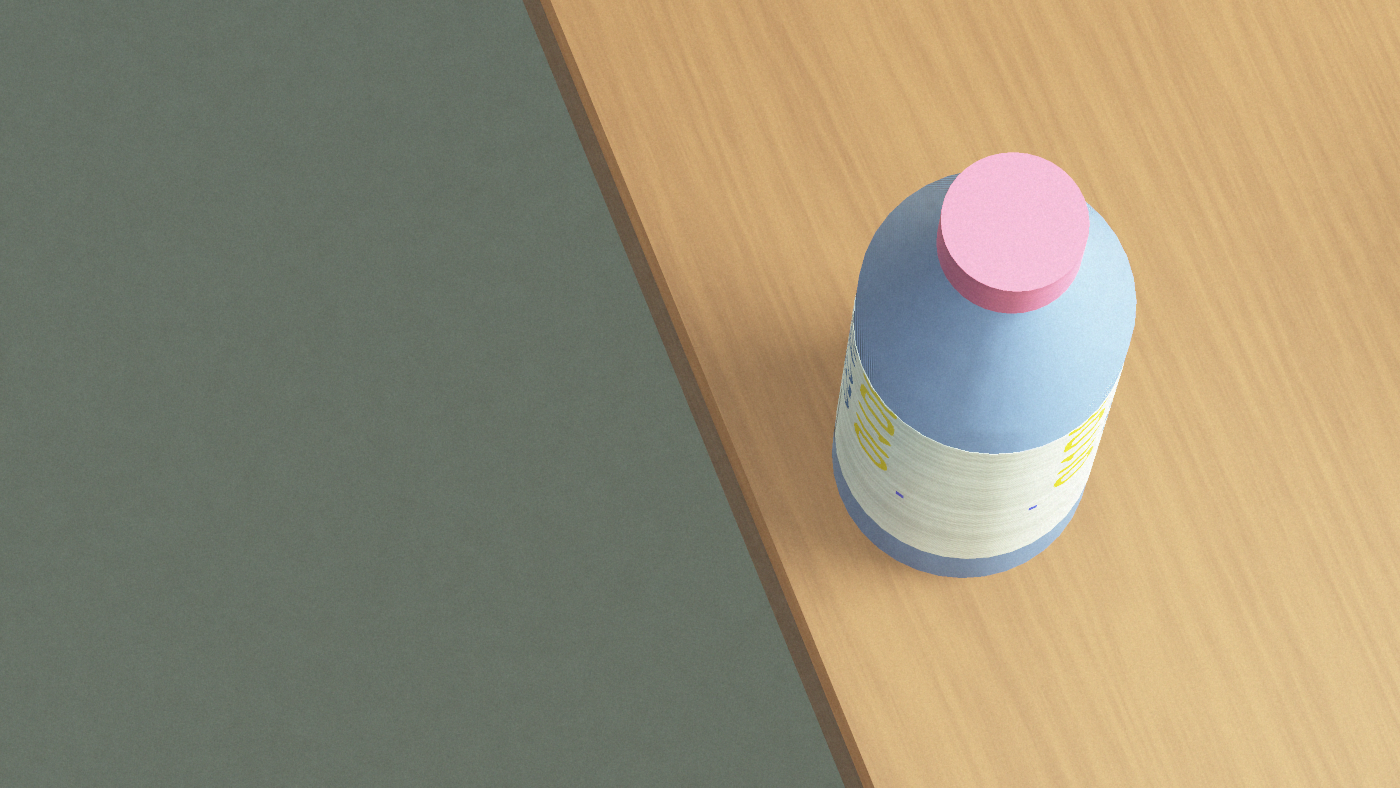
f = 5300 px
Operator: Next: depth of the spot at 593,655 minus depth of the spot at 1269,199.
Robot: 2.5 feet
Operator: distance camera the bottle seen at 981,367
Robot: 3.6 feet
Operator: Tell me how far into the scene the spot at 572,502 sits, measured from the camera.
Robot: 6.6 feet
